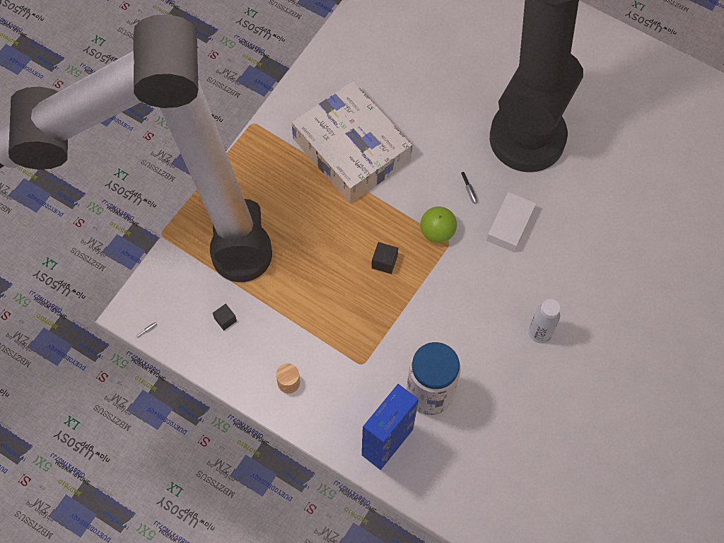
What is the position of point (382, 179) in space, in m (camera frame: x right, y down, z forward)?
(0.038, -0.167, 2.166)

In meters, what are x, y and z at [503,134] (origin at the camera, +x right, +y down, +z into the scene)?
(0.258, -0.251, 2.173)

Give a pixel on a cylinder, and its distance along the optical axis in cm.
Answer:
(288, 378), 197.4 cm

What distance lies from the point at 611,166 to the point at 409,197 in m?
0.380

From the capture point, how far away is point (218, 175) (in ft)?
5.826

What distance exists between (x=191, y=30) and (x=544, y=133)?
2.445 feet

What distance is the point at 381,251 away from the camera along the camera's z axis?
207.4cm

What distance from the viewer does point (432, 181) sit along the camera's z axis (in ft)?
7.127

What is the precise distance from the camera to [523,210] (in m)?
2.119

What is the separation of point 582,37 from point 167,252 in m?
0.901

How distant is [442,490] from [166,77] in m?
0.846

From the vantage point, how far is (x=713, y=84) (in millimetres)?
2261

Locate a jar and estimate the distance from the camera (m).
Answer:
[433, 377], 1.866 m

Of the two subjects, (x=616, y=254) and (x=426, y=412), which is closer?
(x=426, y=412)

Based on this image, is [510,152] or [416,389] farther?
[510,152]

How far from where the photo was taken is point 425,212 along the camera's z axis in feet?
6.875

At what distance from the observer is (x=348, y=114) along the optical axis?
215.4 cm

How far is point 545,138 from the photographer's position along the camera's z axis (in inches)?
84.04

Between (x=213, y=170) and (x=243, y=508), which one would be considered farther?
(x=243, y=508)
